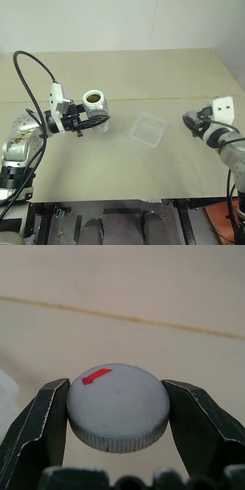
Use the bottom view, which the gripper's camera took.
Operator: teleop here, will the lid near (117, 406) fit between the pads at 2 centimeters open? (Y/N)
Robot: N.
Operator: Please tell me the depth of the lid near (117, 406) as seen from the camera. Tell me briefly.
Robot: Its depth is about 8.3 centimeters.
